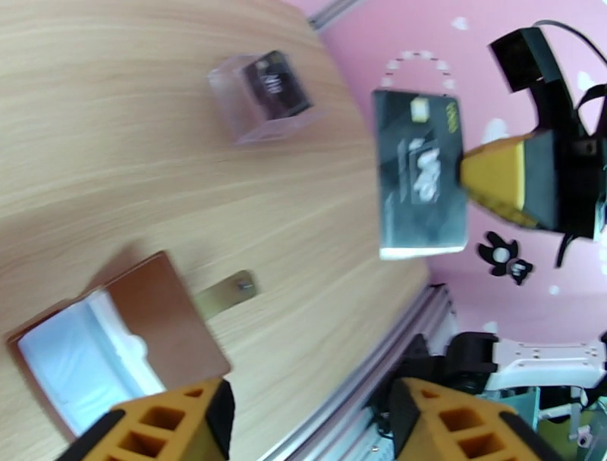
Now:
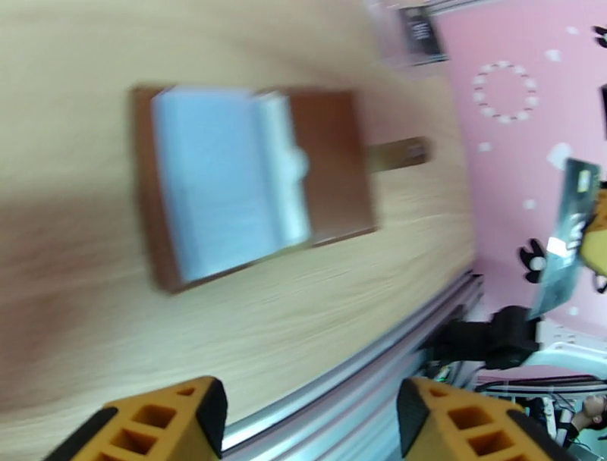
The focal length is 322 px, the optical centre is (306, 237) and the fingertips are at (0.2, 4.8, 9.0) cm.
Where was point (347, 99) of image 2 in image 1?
[159, 264]
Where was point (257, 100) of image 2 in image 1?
[85, 305]
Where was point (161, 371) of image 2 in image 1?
out of view
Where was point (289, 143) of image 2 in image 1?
[123, 332]
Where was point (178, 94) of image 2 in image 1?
[34, 331]
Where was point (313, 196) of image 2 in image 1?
[159, 366]
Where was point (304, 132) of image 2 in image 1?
[132, 315]
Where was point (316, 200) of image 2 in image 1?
[162, 368]
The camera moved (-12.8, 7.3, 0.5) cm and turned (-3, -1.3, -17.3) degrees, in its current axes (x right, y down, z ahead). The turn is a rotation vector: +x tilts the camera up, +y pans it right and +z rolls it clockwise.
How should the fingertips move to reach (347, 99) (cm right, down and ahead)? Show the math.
In image 1: (159, 264)
Lens distortion: too large to triangulate
Depth by eye ≈ 20.7 cm
Right of the camera ≈ 2.8 cm
Down from the camera ≈ -9.6 cm
From the fingertips = (right, down, depth) − fingertips = (2.8, -9.6, 20.7) − (0.2, 4.8, 9.0) = (2.6, -14.4, 11.7) cm
Between the fingers? no
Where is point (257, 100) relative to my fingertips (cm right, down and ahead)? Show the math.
In image 1: (85, 305)
Lens distortion: too large to triangulate
Depth by eye ≈ 18.2 cm
Right of the camera ≈ -3.0 cm
Down from the camera ≈ -8.4 cm
From the fingertips = (right, down, depth) − fingertips = (-3.0, -8.4, 18.2) − (0.2, 4.8, 9.0) = (-3.2, -13.2, 9.2) cm
Between the fingers? no
